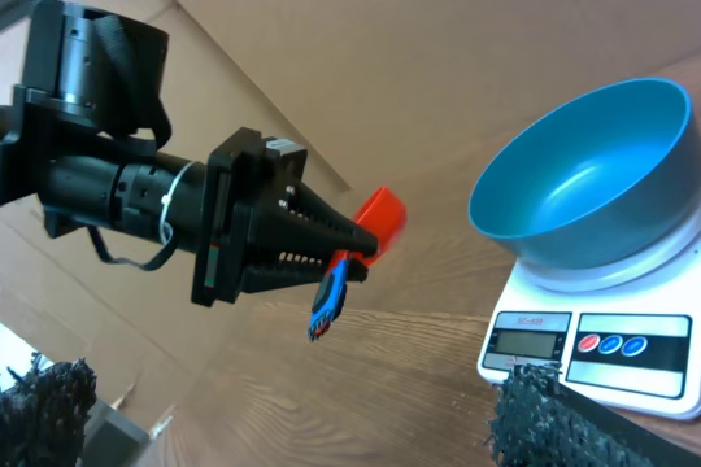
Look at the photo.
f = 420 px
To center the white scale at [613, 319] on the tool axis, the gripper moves 221 millimeters to the right and 109 millimeters down.
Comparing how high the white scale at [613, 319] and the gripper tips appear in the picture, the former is higher.
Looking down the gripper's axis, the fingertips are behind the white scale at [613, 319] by 174 millimeters.
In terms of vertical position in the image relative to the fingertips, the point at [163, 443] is further down.
